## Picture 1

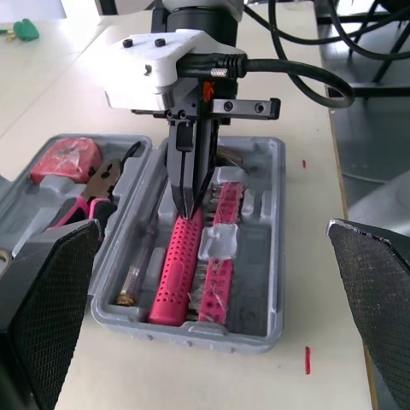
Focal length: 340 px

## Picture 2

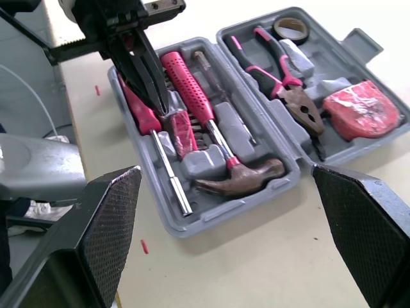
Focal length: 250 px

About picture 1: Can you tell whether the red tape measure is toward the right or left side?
Left.
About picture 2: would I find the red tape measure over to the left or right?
Right.
